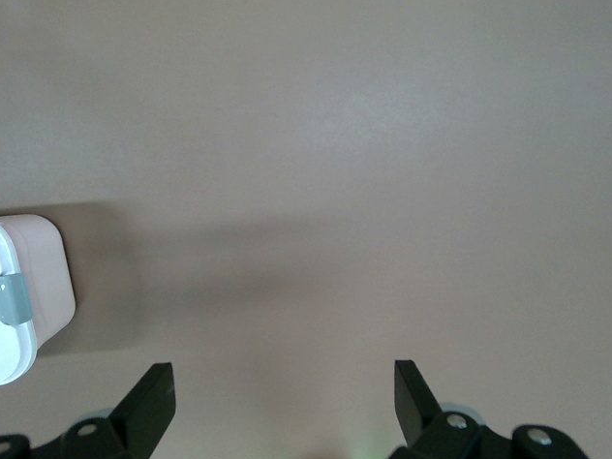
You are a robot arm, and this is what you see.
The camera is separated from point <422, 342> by 63 centimetres.
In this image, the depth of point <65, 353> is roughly 65 centimetres.
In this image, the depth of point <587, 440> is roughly 65 centimetres.
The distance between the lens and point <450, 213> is 59 centimetres.
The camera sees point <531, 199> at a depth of 58 centimetres.
